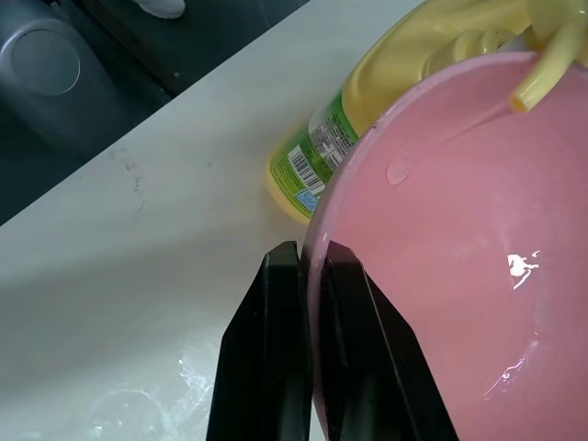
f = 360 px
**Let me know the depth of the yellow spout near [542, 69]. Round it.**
9 cm

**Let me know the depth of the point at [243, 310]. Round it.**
7 cm

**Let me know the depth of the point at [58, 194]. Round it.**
22 cm

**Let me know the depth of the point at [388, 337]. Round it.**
6 cm

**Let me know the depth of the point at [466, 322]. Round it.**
15 cm

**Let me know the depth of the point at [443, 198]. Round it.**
13 cm

